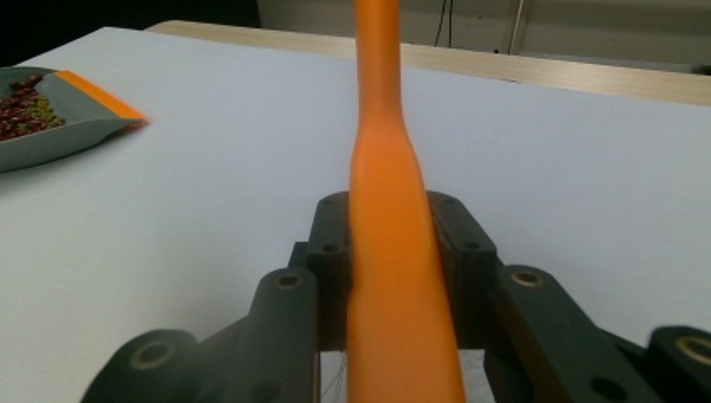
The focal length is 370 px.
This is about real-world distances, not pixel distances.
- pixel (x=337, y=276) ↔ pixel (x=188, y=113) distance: 29.2 cm
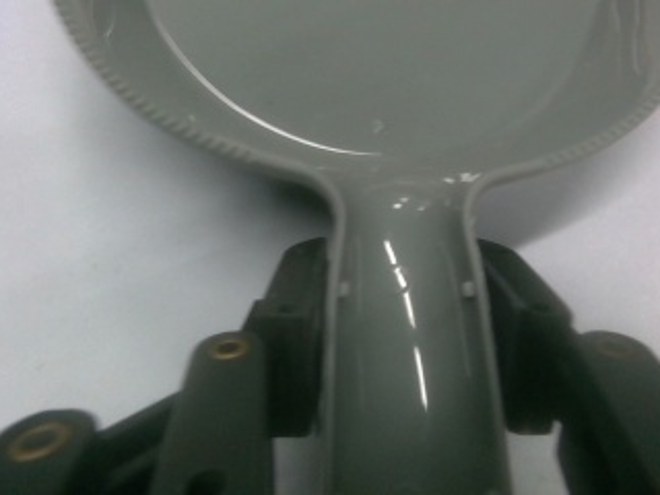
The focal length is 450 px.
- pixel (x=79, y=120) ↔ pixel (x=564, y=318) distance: 13.7 cm
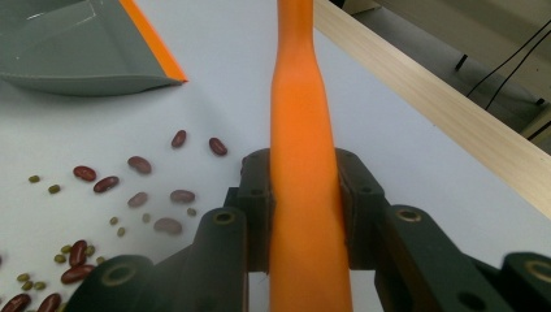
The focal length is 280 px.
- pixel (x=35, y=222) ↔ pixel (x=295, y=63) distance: 17.2 cm
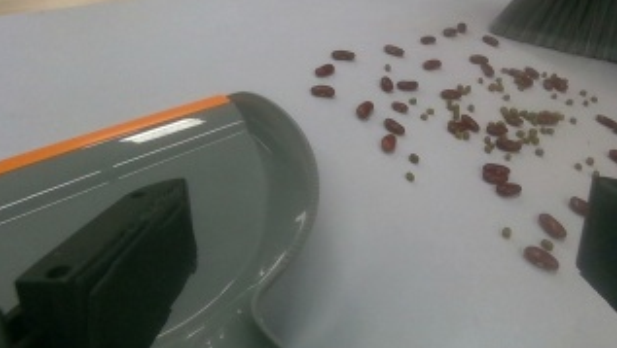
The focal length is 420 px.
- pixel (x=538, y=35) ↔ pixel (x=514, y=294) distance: 29.2 cm
